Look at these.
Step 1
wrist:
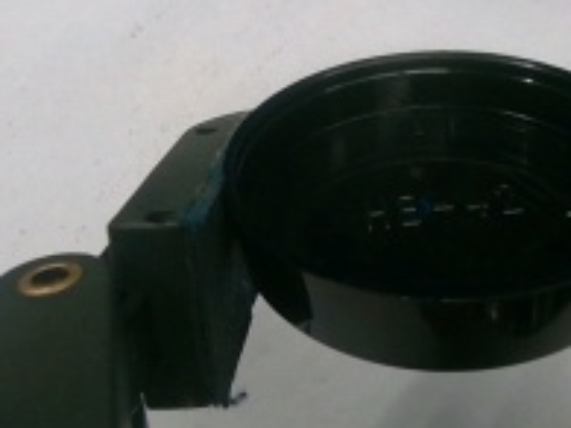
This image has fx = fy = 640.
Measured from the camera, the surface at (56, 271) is 8 cm away.
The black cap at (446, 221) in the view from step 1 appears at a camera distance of 10 cm.
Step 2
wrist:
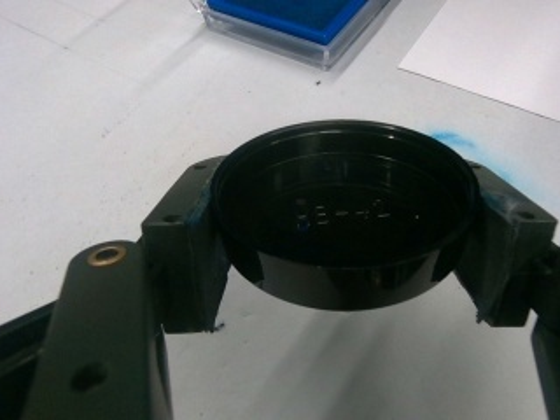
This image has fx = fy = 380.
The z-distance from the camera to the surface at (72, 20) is 26 cm.
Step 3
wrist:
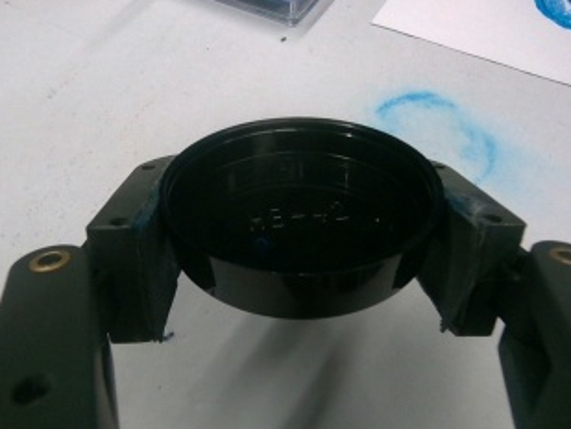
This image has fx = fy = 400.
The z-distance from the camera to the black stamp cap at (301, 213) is 9 cm.
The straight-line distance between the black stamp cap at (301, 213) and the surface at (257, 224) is 1 cm.
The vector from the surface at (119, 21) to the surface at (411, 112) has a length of 15 cm.
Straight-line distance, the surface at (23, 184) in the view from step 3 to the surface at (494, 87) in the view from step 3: 19 cm.
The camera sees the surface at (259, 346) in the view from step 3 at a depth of 12 cm.
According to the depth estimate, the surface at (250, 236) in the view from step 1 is 8 cm from the camera.
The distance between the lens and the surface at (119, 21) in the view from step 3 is 20 cm.
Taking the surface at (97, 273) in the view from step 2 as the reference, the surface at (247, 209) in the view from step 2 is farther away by 3 cm.
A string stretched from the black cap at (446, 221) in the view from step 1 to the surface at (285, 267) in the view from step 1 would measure 3 cm.
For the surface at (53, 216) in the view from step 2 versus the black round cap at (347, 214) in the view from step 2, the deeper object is the surface at (53, 216) in the view from step 2.
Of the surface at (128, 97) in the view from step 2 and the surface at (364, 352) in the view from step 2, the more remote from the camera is the surface at (128, 97) in the view from step 2.
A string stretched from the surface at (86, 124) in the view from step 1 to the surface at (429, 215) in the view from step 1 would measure 13 cm.
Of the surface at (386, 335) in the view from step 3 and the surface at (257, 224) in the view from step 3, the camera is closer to the surface at (257, 224) in the view from step 3.
